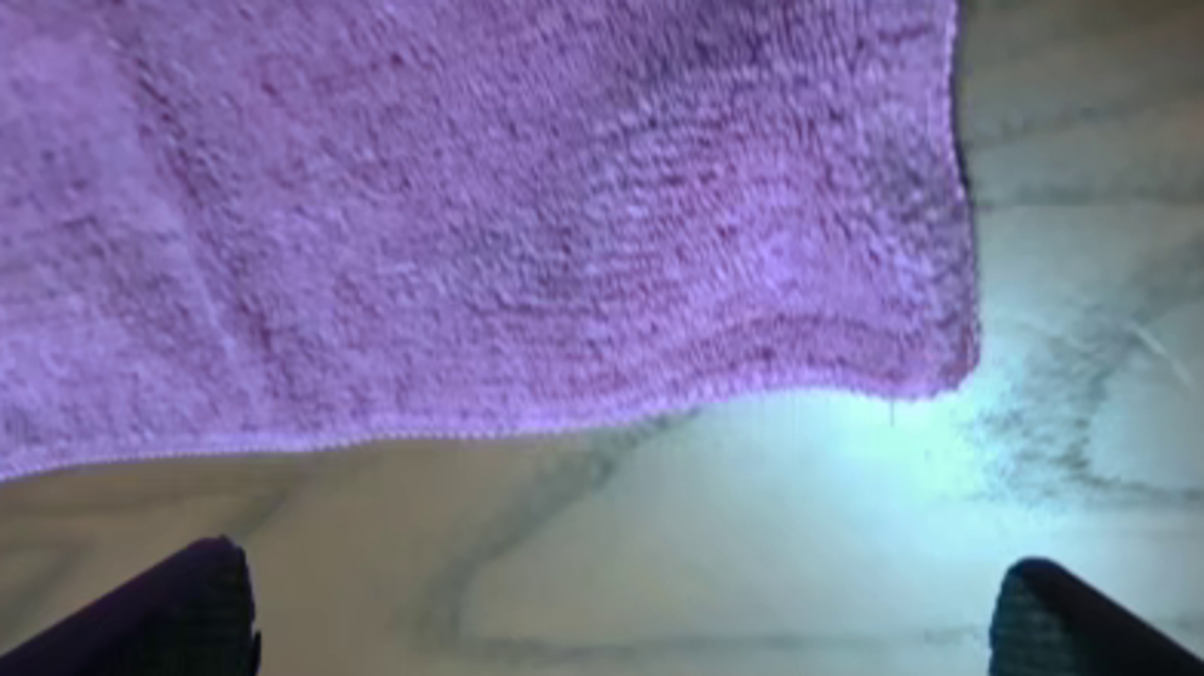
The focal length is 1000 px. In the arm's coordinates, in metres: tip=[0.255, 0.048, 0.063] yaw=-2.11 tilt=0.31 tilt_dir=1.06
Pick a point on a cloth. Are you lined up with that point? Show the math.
Cloth: at (299, 81)
Going straight down, the gripper lands at: (769, 289)
Error right in the image ≈ -0.086 m
Error up in the image ≈ 0.025 m
Image right, in the arm's axes = (cos(yaw), sin(yaw)) = (cos(-2.11), sin(-2.11)) = (-0.513, -0.858)
Image up, in the arm's axes = (-sin(yaw), cos(yaw)) = (0.858, -0.513)
Move = error right × image right + error up × image up = -0.086 × (-0.513, -0.858) + 0.025 × (0.858, -0.513) = (0.066, 0.061) m
Target = tip + move = (0.255, 0.048) + (0.066, 0.061) = (0.321, 0.109) m
Length of the move = √(0.066² + 0.061²) = 0.090 m
Lined up (within 0.02 m)? 0.090 ≥ 0.02, so no
